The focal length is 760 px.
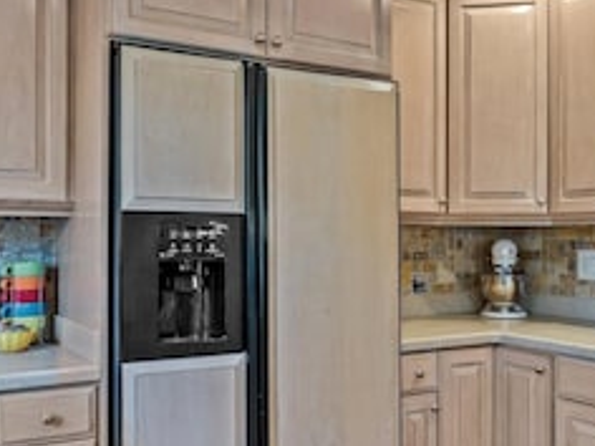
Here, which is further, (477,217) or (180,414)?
(477,217)

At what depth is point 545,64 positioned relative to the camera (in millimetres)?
3014

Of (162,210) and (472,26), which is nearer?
(162,210)

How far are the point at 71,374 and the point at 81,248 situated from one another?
1.32 feet

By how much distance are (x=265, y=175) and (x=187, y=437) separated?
78cm

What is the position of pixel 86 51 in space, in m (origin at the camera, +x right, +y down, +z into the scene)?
(-0.60, -0.49, 2.26)

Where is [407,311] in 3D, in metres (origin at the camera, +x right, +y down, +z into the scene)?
(0.49, 0.39, 3.32)

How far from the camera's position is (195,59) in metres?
2.19

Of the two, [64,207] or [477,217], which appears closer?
[64,207]

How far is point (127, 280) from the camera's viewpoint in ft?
6.87

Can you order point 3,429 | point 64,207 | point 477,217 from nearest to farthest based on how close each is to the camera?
1. point 3,429
2. point 64,207
3. point 477,217

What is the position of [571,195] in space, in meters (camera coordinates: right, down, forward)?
(1.07, -0.11, 2.90)

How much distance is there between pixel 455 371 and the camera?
275 cm

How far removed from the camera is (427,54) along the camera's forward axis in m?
3.05

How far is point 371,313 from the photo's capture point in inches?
96.5

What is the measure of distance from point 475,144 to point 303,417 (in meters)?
1.37

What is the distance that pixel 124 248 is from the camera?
6.87ft

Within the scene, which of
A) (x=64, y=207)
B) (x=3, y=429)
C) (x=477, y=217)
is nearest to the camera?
(x=3, y=429)

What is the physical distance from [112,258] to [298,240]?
1.83ft

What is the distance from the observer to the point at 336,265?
2.39 meters

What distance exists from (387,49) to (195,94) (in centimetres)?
72

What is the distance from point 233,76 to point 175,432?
102cm

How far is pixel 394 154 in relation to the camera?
2505 millimetres
